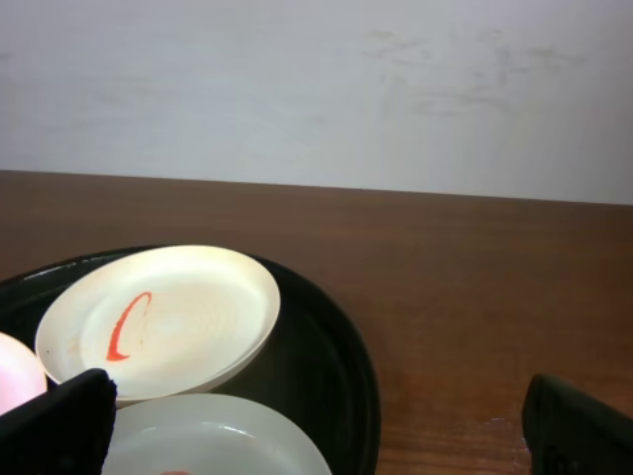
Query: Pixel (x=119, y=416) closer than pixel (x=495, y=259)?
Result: Yes
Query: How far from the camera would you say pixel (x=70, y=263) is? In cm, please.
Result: Approximately 41.3 cm.
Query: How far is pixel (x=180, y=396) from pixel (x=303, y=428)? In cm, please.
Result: Just about 8.2 cm.
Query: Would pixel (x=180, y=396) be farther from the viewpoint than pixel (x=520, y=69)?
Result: No
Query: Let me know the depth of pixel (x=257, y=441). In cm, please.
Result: Roughly 25.0 cm.
